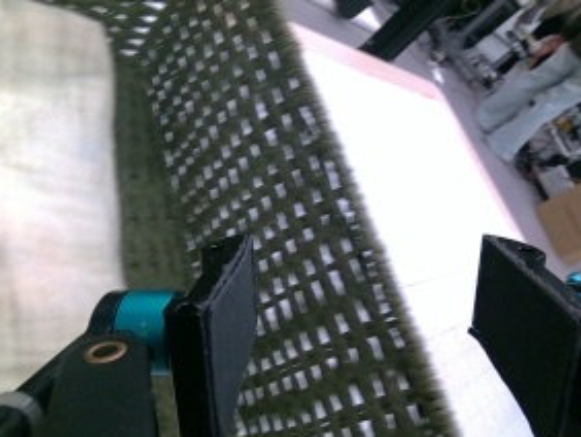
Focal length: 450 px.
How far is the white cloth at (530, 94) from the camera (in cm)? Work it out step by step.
Real size ≈ 33.8 cm
Endpoints: (517, 77), (549, 120)
Apparent size = √((549 − 517)² + (120 − 77)²) = 54 px
Depth = focal length × real size ÷ apparent size = 450 × 33.8 ÷ 54 = 281.7 cm
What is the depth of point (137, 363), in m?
0.065
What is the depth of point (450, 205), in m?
0.538
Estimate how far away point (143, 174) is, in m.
0.245
